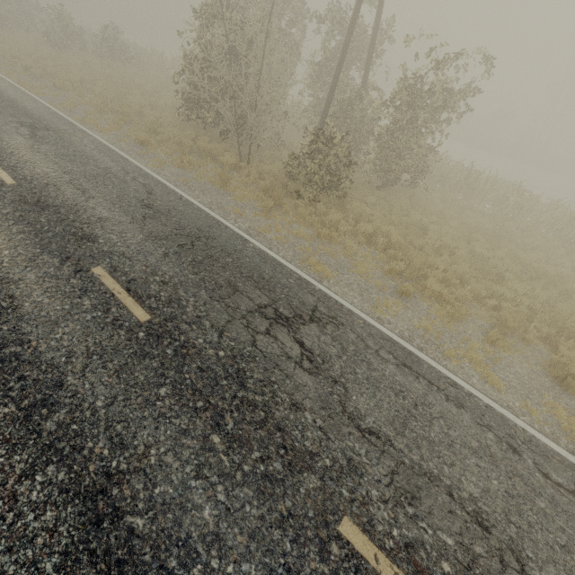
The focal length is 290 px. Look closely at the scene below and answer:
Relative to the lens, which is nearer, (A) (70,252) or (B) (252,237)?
(A) (70,252)

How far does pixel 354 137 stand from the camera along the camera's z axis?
13992 mm

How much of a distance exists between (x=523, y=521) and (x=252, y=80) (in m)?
13.6

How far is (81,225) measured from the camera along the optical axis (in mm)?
6508

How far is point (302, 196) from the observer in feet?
37.8

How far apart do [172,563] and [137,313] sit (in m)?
3.49

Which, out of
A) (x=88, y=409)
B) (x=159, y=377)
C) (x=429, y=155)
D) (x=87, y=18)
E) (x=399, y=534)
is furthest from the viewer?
(x=87, y=18)

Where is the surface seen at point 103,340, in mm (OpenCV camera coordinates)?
(-2871, 835, 4492)

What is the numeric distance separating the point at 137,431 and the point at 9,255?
445cm

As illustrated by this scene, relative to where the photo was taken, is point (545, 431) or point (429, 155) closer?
point (545, 431)

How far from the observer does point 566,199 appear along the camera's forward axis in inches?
982

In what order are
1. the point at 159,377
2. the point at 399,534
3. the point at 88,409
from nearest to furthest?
the point at 399,534 → the point at 88,409 → the point at 159,377

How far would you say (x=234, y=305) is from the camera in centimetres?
571

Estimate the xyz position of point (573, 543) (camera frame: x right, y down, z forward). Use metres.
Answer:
(3.82, 3.41, 3.83)

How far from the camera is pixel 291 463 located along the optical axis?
148 inches

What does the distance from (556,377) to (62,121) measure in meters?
18.0

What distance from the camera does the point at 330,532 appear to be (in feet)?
10.8

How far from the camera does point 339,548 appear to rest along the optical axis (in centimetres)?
321

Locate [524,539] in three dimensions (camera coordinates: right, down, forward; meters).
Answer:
(3.06, 3.26, 3.71)

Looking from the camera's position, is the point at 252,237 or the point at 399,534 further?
the point at 252,237

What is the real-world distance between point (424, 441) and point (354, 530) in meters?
1.78

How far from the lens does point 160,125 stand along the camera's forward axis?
13219mm

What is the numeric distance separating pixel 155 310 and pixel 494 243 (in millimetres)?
12674
